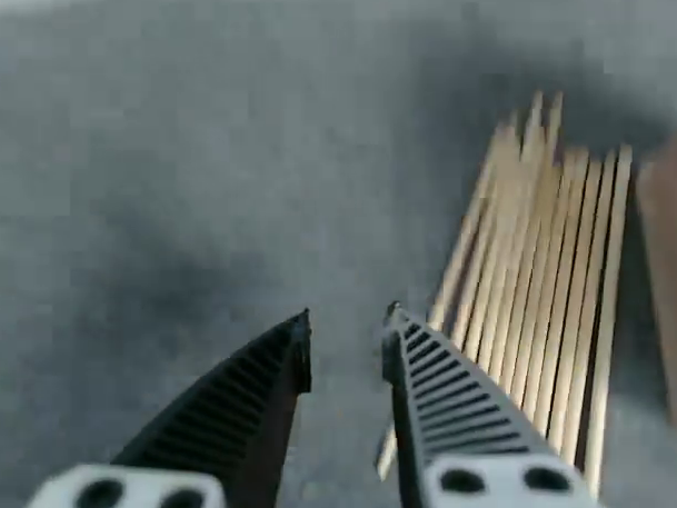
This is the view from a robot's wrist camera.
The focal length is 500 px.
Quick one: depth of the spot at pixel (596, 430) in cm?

About 22.2 cm.

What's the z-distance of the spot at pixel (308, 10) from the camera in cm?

About 35.9 cm.

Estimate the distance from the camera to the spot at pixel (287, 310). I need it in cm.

About 27.5 cm.

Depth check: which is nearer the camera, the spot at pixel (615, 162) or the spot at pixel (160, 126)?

The spot at pixel (615, 162).

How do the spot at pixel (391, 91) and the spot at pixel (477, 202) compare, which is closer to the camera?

The spot at pixel (477, 202).

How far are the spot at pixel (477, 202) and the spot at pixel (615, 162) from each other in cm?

About 7.4 cm.

